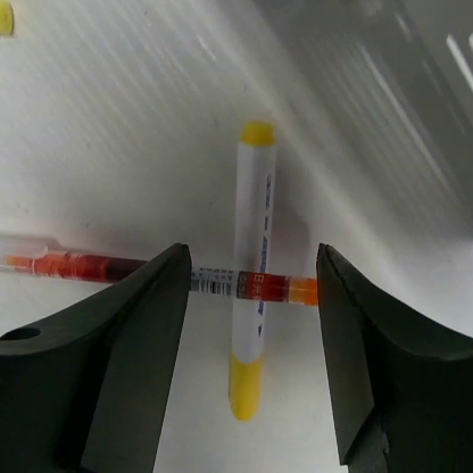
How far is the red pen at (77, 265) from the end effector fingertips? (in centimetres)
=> 6.8 cm.
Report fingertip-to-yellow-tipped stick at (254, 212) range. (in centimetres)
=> 1.9 cm.
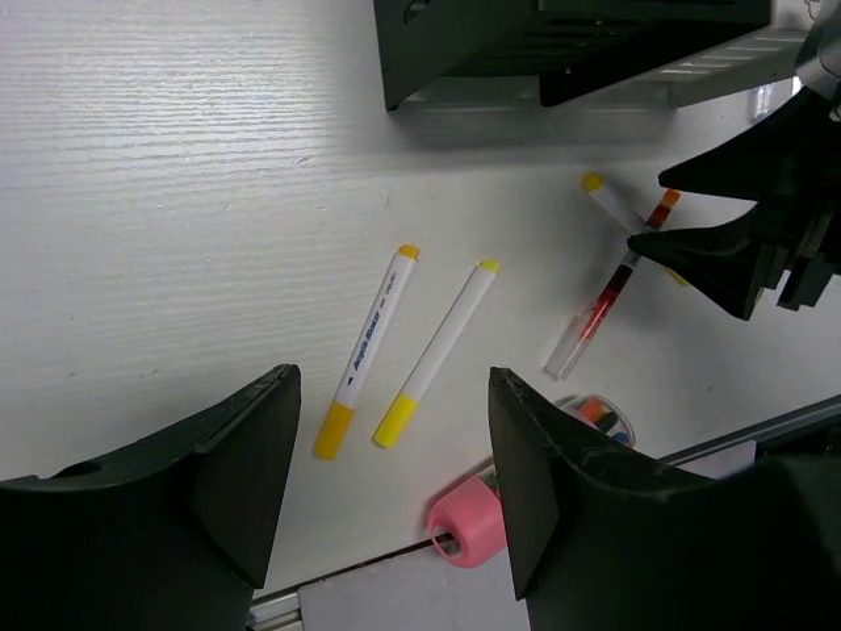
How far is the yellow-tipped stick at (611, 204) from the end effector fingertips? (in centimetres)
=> 24.8 cm.
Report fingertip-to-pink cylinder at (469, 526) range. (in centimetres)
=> 16.7 cm.
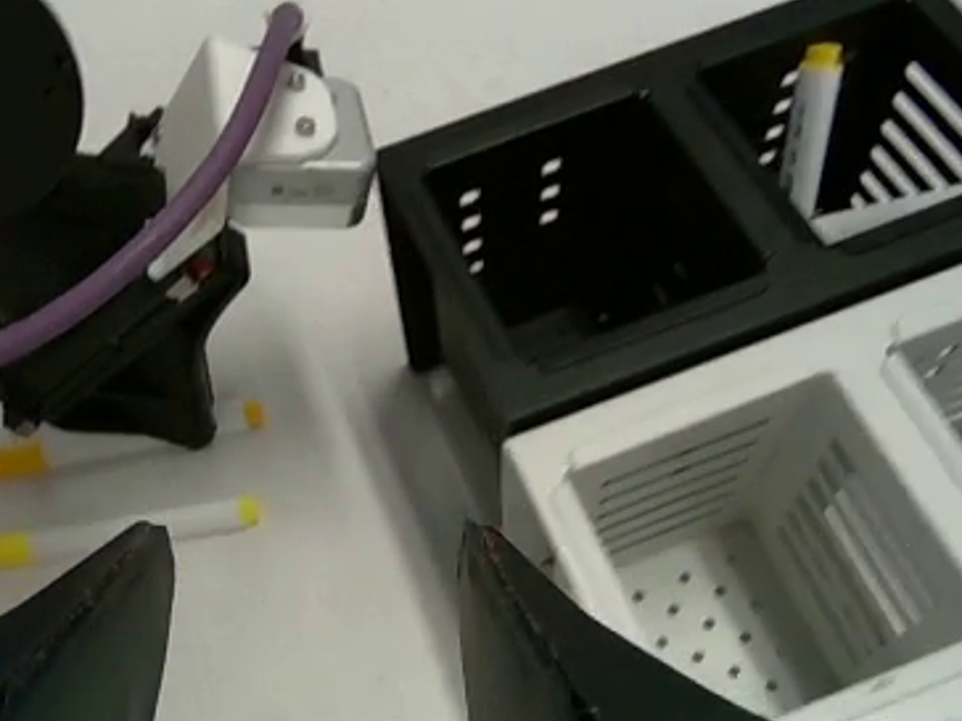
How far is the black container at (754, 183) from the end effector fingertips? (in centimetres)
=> 21.0 cm.
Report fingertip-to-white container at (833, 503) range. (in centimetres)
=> 19.6 cm.
